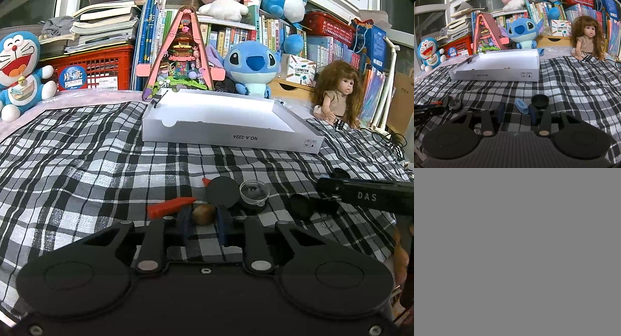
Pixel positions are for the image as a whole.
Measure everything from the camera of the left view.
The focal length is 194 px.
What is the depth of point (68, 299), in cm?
3.4
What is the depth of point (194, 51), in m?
0.412
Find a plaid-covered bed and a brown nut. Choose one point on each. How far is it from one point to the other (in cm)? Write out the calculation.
Plaid-covered bed: pixel (77, 165), depth ≈ 19.3 cm
Brown nut: pixel (203, 214), depth ≈ 15.4 cm
Difference in the image plane ≈ 15.5 cm
Depth difference = 19.3 − 15.4 = 3.9 cm
Total distance = √(difference in the image plane² + depth difference²) = √(15.5² + 3.9²) = 16.0 cm
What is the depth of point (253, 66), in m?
0.426
